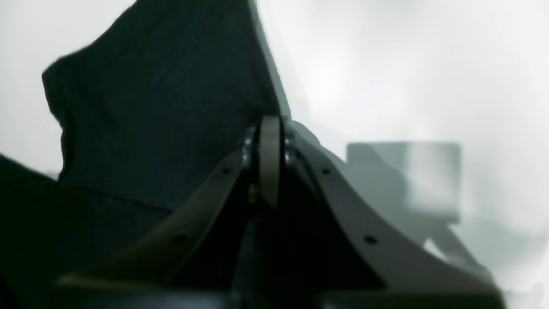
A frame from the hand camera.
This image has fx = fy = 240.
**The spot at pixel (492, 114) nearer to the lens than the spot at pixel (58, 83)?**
yes

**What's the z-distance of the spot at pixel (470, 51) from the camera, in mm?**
93 millimeters

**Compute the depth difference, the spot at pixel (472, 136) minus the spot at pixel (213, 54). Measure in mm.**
-37 millimeters

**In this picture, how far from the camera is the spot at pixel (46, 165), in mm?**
202 millimeters

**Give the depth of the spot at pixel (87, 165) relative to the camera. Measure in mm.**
177 millimeters

